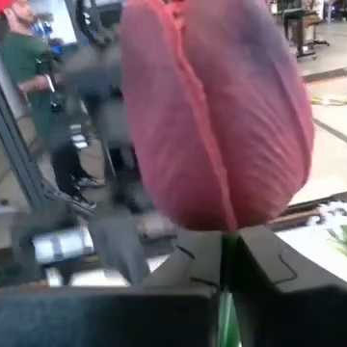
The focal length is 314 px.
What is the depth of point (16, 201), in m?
2.910
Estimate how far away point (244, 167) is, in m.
0.074
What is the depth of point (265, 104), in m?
0.073
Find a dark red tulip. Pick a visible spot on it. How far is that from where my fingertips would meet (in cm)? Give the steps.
Where the fingertips would meet: at (218, 225), depth ≈ 10.9 cm
Dark red tulip: at (212, 116), depth ≈ 7.0 cm
Ahead = object depth - fingertip depth = 7.0 - 10.9 = -3.9 cm
Right of the fingertips ≈ -0.5 cm
Down from the fingertips ≈ -3.1 cm
Total distance = √(ahead² + right² + down²) = √((-3.9)² + (-0.5)² + (-3.1)²) = 5.0 cm
